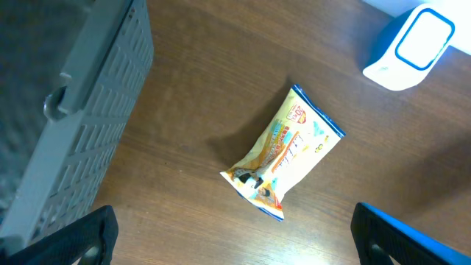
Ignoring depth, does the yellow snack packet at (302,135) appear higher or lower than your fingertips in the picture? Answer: higher
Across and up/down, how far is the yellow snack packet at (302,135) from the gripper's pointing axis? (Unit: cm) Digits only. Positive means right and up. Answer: [11.3, -11.3]
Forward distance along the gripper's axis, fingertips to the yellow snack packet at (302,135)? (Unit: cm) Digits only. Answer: 30.0
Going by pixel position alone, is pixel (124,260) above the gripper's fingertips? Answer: no
